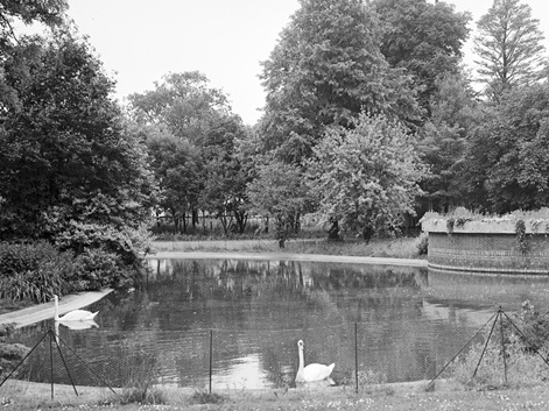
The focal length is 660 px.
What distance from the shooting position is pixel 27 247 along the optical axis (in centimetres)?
2238

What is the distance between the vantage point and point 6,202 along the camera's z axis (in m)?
24.5

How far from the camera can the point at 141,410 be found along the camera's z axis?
27.8ft

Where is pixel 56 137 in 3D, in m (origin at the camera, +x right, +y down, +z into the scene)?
(-8.06, -2.50, 24.31)

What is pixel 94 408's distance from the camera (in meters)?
8.77

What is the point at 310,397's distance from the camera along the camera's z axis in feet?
30.0

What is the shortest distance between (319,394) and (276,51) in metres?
37.3

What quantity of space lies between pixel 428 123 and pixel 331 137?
9609 mm

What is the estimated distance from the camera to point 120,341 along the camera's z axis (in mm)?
14895

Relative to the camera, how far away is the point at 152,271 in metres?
33.4

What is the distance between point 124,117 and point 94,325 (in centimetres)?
1233

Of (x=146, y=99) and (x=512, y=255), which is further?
(x=146, y=99)

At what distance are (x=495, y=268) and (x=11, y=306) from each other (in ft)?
62.6

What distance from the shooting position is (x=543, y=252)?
26.6 m

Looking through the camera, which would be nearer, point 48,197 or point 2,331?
point 2,331

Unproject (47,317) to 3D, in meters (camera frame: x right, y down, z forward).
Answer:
(-6.34, 3.12, 18.51)

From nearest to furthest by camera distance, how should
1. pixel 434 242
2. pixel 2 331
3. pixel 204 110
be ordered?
pixel 2 331, pixel 434 242, pixel 204 110

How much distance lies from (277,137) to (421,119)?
36.6ft

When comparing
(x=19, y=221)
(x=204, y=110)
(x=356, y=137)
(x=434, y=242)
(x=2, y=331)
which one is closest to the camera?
(x=2, y=331)

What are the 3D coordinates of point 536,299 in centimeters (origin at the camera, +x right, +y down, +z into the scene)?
(768, 276, 1929)

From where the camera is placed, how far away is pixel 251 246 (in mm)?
45319

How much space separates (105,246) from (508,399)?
19583 mm

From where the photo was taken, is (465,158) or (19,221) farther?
(465,158)
